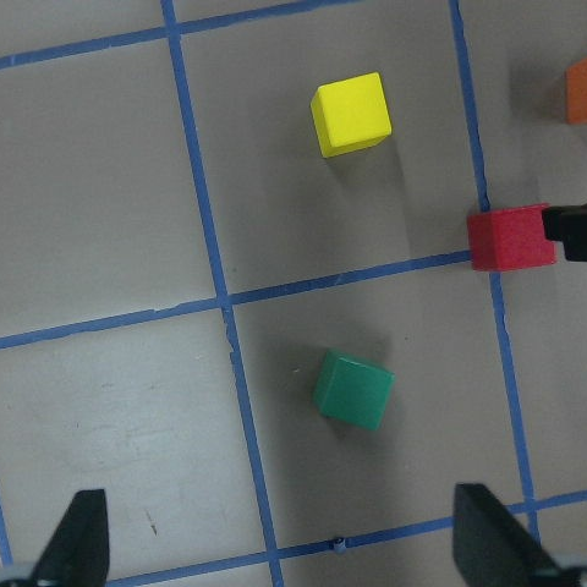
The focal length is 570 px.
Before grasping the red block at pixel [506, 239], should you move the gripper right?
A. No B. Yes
B.

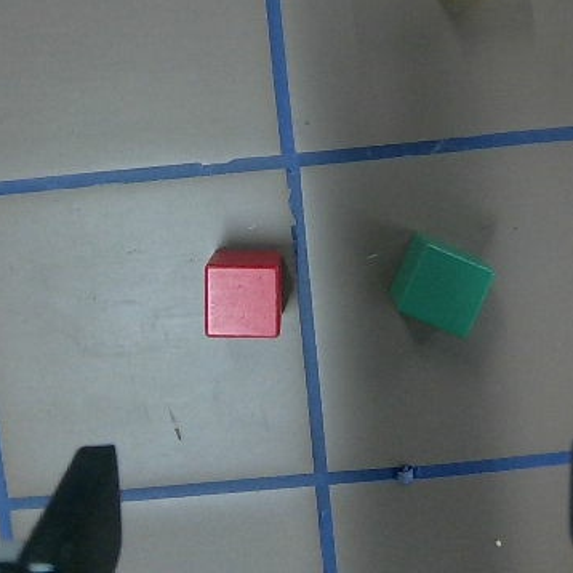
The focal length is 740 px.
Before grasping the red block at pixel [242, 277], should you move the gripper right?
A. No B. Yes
A.

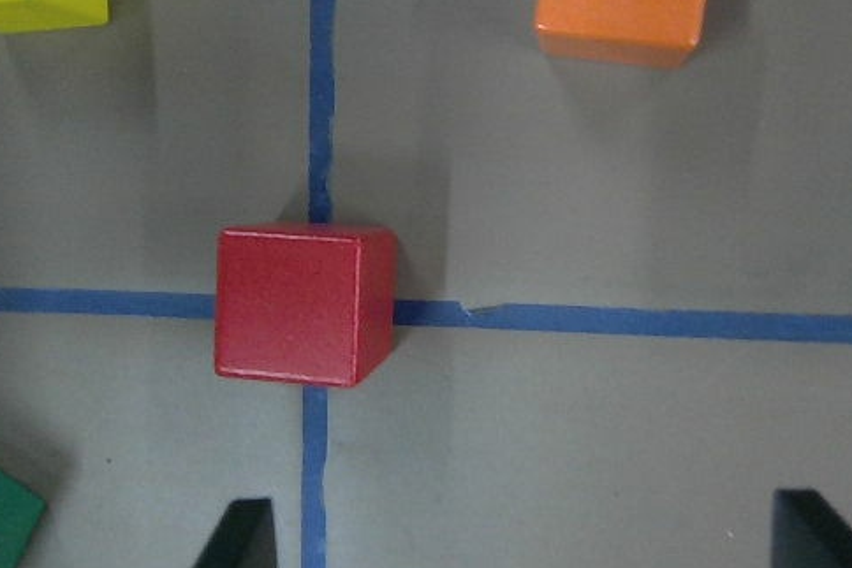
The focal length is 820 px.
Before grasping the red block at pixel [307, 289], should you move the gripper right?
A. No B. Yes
A.

